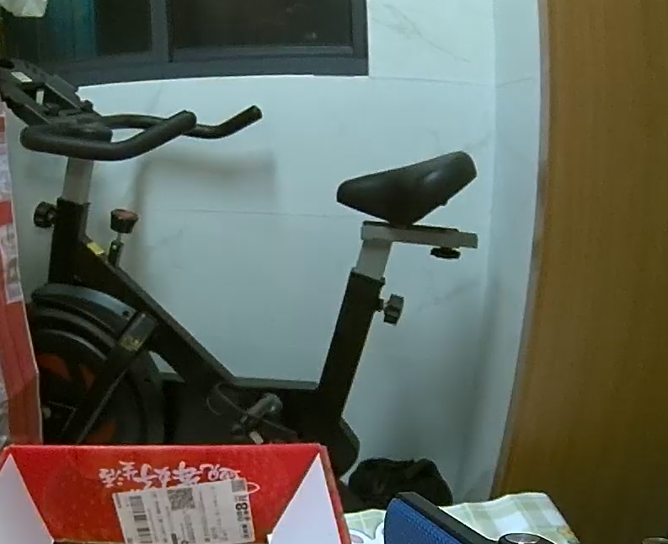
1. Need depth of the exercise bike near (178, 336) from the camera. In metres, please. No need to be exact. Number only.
1.20
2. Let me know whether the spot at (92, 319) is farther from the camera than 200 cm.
no
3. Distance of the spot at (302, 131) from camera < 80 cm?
no
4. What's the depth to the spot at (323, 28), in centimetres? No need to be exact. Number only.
142
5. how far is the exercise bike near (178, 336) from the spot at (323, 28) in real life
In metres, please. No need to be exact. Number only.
0.80
